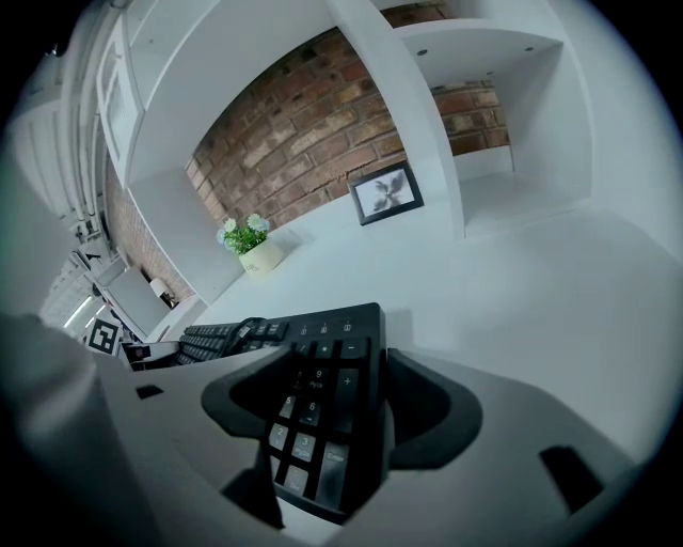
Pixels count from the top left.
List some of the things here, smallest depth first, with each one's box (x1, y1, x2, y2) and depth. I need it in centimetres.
black picture frame: [348, 160, 424, 225]; 32.7 cm
potted flower plant: [217, 214, 283, 276]; 41.1 cm

